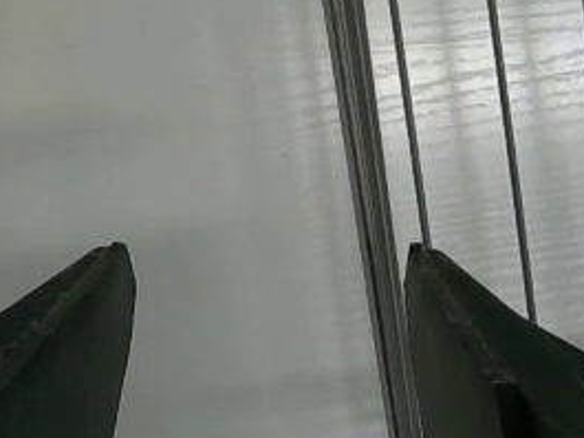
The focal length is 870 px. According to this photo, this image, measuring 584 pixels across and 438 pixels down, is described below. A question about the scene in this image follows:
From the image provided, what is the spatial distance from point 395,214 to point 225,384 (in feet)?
0.26

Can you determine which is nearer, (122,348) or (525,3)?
(122,348)

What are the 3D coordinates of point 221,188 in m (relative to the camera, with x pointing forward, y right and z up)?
(0.281, -0.023, 0.010)

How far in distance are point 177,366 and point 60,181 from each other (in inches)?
2.79

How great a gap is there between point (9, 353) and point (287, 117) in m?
0.19

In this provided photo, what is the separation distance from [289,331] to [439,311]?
17.9 centimetres

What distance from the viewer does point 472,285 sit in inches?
4.73

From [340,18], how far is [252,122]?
0.146 feet

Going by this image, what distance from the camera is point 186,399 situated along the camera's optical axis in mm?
288

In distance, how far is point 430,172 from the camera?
0.941ft

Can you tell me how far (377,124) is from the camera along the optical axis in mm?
283

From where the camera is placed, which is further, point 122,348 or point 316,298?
point 316,298

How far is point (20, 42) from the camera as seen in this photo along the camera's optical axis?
269mm

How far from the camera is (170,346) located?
0.937ft

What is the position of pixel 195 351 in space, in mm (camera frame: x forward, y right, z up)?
(287, -32, -43)

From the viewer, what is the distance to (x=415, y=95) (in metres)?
0.28

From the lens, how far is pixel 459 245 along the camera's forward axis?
0.953 ft

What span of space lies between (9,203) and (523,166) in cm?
16.9

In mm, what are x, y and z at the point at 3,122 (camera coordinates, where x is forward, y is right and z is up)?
(272, -91, 31)

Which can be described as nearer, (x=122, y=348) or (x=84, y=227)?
(x=122, y=348)

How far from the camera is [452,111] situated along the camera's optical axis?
0.28 meters
